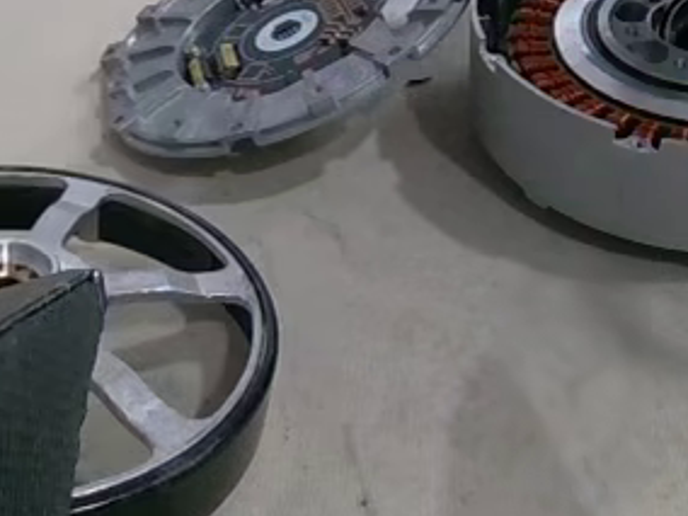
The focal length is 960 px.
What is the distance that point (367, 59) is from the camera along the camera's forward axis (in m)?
0.196

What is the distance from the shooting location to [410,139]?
20.2 cm

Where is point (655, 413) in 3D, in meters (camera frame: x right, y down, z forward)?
(0.049, 0.025, 0.153)

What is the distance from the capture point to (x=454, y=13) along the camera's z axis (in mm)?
198

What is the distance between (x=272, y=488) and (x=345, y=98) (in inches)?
3.18

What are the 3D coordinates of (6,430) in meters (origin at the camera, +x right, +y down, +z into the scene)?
(-0.027, 0.014, 0.076)

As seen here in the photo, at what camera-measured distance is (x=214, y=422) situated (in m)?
0.135

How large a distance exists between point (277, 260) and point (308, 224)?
0.034 ft

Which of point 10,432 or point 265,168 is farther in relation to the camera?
point 265,168

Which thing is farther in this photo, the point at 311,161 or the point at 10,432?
the point at 311,161

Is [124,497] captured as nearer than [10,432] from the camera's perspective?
No

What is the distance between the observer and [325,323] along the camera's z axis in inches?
6.67

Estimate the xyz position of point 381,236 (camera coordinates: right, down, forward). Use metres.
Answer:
(0.007, -0.004, 0.183)

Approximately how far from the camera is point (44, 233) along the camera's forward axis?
0.156 metres

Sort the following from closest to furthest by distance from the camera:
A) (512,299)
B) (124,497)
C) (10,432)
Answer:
(10,432) < (124,497) < (512,299)

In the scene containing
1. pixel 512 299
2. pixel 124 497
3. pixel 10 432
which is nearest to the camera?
pixel 10 432

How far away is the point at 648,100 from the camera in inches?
6.85

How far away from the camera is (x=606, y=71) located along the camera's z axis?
7.17 inches

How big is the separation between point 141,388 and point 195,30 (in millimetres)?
109

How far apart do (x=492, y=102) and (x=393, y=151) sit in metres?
0.024

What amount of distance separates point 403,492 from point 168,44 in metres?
0.120

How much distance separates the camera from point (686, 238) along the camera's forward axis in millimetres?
171

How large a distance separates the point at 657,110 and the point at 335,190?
0.208ft
